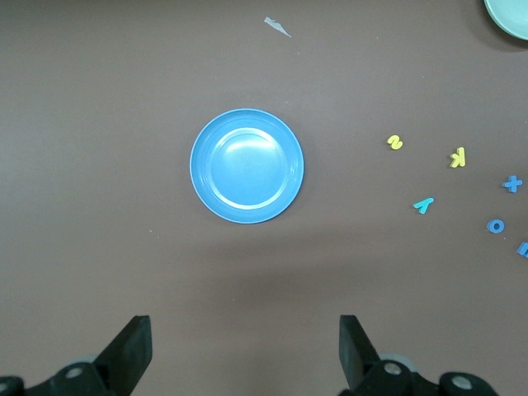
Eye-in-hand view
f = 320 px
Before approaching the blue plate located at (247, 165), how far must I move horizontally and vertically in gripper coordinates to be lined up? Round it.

Shift 0.02 metres to the left and 0.09 metres up.

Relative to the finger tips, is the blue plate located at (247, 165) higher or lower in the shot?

In the shot, the blue plate located at (247, 165) appears higher than the finger tips.

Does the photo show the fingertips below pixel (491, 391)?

No.

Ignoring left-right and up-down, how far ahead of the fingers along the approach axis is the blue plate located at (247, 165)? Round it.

I'd say 0.41 metres.

